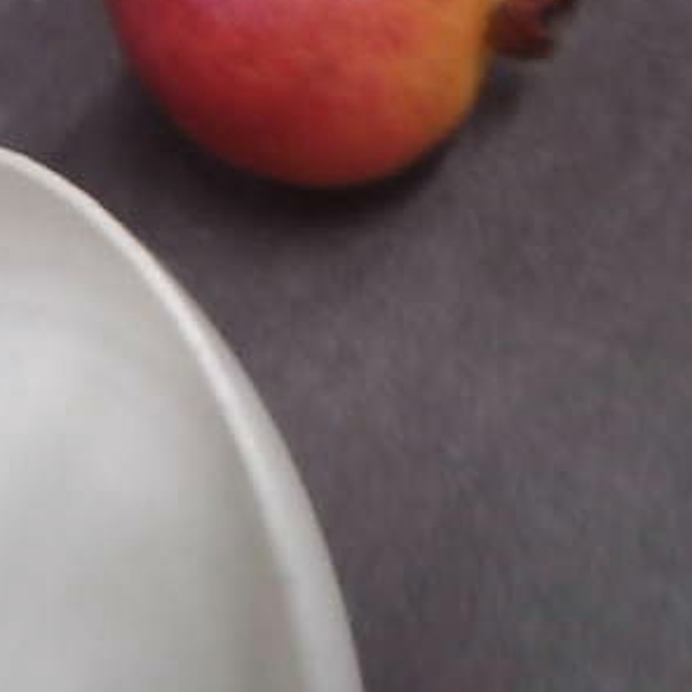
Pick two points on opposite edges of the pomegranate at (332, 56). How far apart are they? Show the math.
True span ≈ 7.9 cm
Endpoints: (127, 56), (543, 56)
Span in pixels = 543 − 127 = 416 px
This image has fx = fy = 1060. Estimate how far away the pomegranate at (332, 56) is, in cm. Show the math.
Depth = focal length × true span ÷ span in pixels = 1060 × 7.9 ÷ 416 = 20.1 cm
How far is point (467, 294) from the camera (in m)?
0.22
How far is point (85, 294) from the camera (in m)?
0.17
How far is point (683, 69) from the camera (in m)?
0.23
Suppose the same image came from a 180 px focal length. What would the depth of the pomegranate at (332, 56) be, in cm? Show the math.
Depth = focal length × true span ÷ span in pixels = 180 × 7.9 ÷ 416 = 3.4 cm
